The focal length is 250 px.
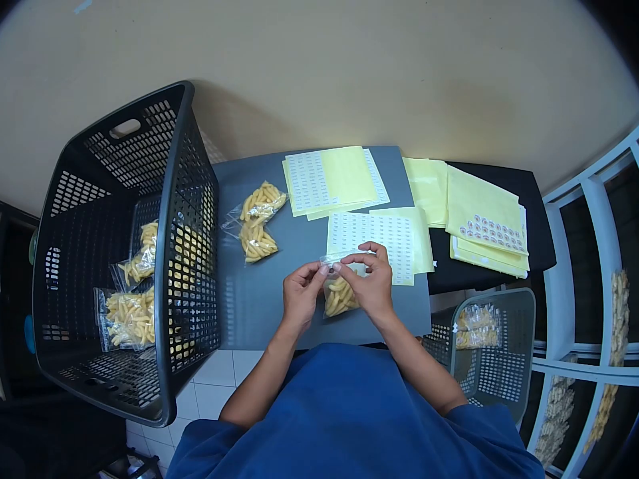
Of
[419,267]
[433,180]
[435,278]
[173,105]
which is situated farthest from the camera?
[433,180]

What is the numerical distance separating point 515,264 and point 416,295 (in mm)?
401

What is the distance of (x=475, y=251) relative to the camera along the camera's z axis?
599mm

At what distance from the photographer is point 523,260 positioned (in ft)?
1.963

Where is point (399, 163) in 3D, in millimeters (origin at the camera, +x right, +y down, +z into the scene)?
(213, -203, 606)

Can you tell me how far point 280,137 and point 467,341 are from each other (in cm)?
101.3

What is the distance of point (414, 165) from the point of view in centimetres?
67.4

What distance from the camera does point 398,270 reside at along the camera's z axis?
54.1 centimetres

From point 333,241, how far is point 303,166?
0.691ft

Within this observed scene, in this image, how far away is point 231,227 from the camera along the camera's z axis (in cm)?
55.0

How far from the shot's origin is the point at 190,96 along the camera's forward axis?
1.040ft

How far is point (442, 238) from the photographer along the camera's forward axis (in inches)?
24.50

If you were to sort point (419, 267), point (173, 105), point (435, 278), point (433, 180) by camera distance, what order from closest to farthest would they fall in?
point (173, 105) → point (419, 267) → point (435, 278) → point (433, 180)

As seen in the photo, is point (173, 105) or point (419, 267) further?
point (419, 267)

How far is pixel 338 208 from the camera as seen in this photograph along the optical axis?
1.907 feet

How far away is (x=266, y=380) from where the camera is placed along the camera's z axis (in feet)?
1.184

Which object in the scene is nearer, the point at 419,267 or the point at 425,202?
the point at 419,267

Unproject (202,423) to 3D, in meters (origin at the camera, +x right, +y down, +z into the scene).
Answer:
(-0.185, 0.300, 0.281)

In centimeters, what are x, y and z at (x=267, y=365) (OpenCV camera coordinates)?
(-8.5, 21.2, 37.0)

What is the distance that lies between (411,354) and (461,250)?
385mm

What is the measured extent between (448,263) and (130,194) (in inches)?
36.64

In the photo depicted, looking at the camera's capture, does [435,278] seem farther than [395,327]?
Yes

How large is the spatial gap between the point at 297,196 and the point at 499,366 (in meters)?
1.071
